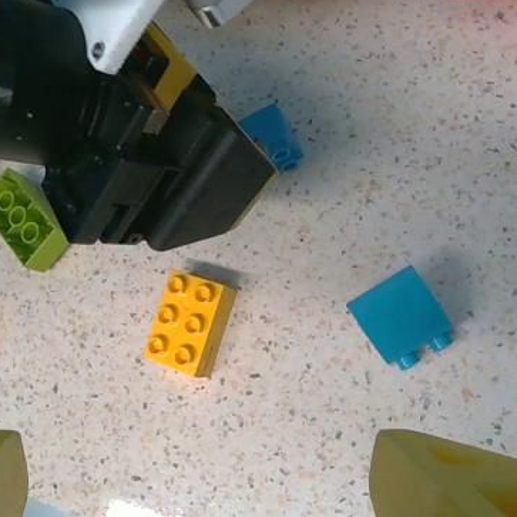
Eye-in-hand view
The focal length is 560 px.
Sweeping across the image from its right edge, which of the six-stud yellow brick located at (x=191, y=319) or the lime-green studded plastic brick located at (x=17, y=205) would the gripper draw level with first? The six-stud yellow brick
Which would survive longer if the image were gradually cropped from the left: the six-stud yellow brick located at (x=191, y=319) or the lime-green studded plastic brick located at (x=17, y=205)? The six-stud yellow brick
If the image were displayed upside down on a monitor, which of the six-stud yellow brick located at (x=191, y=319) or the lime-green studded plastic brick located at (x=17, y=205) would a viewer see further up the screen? The six-stud yellow brick
